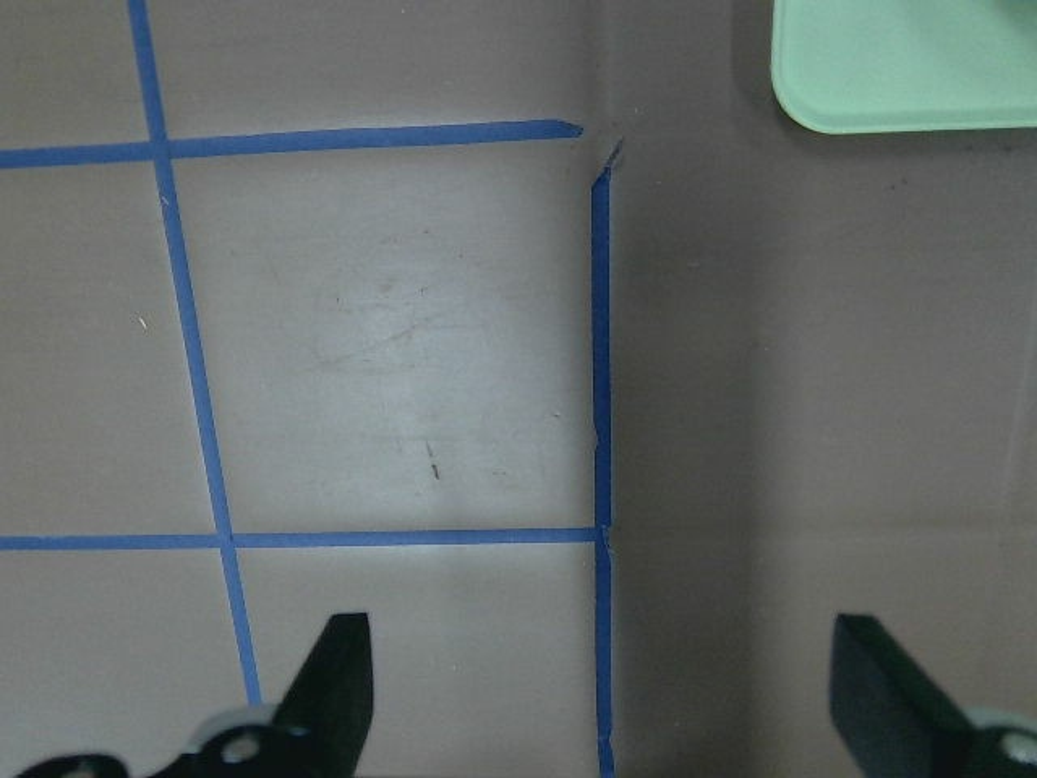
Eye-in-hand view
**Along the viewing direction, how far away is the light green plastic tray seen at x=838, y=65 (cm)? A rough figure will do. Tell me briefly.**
I'd say 38 cm.

